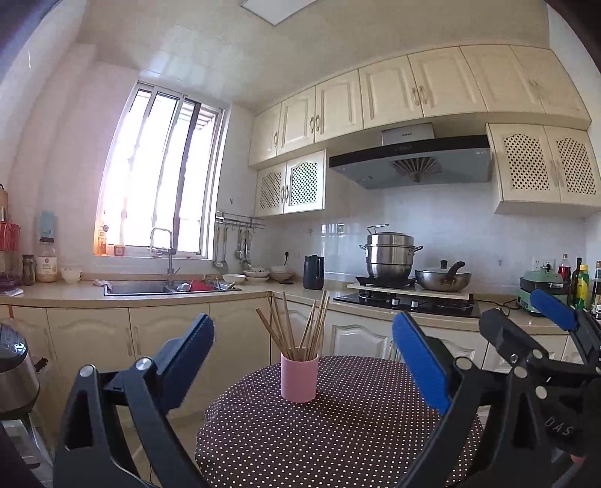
In this picture, how far from the camera is pixel x=231, y=274?
Options: 1.60 m | 0.50 m | 0.89 m
1.60 m
What's the depth to pixel x=444, y=80?
Options: 0.82 m | 0.55 m
0.82 m
Give the depth of pixel x=273, y=183 relative to the camera.
Options: 1.00 m | 1.84 m
1.84 m
dist pixel x=326, y=227 to pixel x=231, y=274?
Options: 0.83 m | 0.51 m
0.83 m
Need the closer of pixel x=326, y=227 and pixel x=249, y=441 to the camera.
Options: pixel x=326, y=227 | pixel x=249, y=441
pixel x=249, y=441
Distance from camera to pixel x=475, y=299: does it exceed 0.58 m?
Options: Yes | No
Yes
